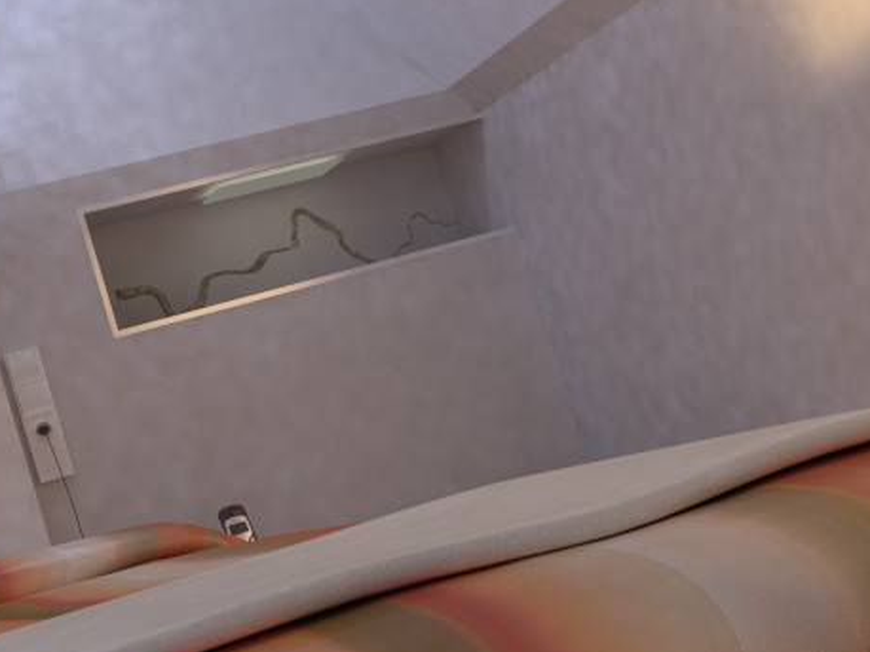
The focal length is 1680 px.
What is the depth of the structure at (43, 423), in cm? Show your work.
Edges: (19, 351), (57, 479)
Physical span ≈ 29.0 cm
Span in pixels = sqrt((57 - 19)^2 + (479 - 351)^2) = 134 px
Depth = focal length * physical span / span in pixels = 1680 * 29.0 / 134 = 363.6 cm
